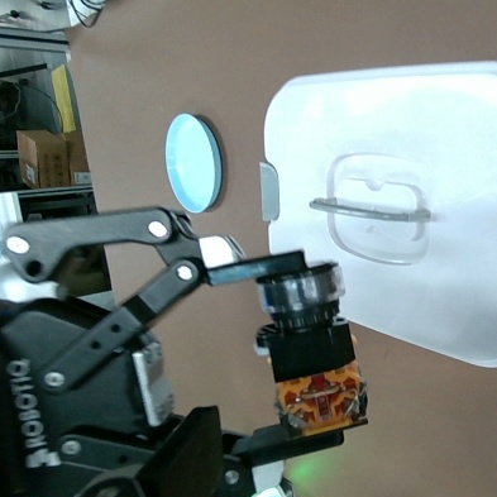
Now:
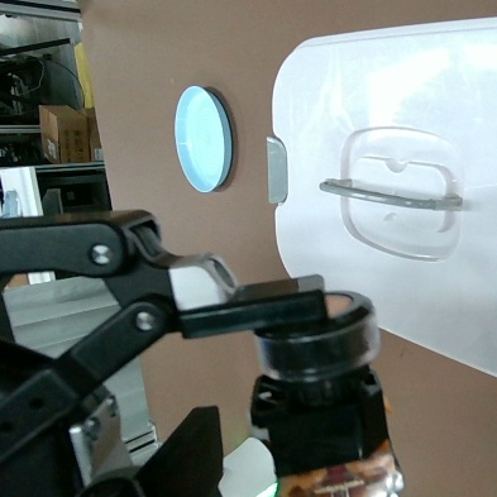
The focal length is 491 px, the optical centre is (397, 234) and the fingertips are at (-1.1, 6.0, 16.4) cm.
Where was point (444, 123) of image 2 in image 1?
[413, 149]
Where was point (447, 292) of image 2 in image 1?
[419, 291]
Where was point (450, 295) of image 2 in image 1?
[422, 293]
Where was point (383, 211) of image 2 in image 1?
[365, 225]
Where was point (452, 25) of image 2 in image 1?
[414, 69]
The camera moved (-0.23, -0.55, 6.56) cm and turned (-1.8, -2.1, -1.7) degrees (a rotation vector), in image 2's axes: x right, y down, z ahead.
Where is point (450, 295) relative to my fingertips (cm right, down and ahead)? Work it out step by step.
Match in image 1: (422, 293)
Lens distortion: small
Without the rotation = (422, 293) rotated by (1.8, 2.1, 1.7) degrees = (438, 279)
Parallax in y = 279 − 295 = -16 px
Pixels from centre = 279 − 234 = 45 px
Depth = (focal length × move down − pixels from centre × move ahead) / parallax = (491 × (-0.55) − 45 × 6.56) / (-16) = (-270.05 − 295.2) / (-16) = -565.25 / (-16) = 35.3 cm
Right of the camera = (x − centre x) × depth / focal length = (450 − 397) × 35.3 / 491 = 3.8 cm
Down from the camera = (y − centre y) × depth / focal length = (295 − 234) × 35.3 / 491 = 4.4 cm
Offset = (right, down, depth) − fingertips = (3.8, 4.4, 35.3) − (-1.1, 6.0, 16.4) = (4.9, -1.6, 18.9) cm
Between the fingers? no
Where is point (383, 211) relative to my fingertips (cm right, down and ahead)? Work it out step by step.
Match in image 1: (365, 225)
Lens distortion: small
Without the rotation = (365, 225) rotated by (1.8, 2.1, 1.7) degrees = (384, 209)
Parallax in y = 209 − 211 = -2 px, too small to triangulate
Depth ≈ 39.7 cm
Right of the camera = (x − centre x) × depth / focal length = (383 − 397) × 39.7 / 491 = -1.1 cm
Down from the camera = (y − centre y) × depth / focal length = (211 − 234) × 39.7 / 491 = -1.9 cm
Offset = (right, down, depth) − fingertips = (-1.1, -1.9, 39.7) − (-1.1, 6.0, 16.4) = (0.0, -7.9, 23.3) cm
Between the fingers? no
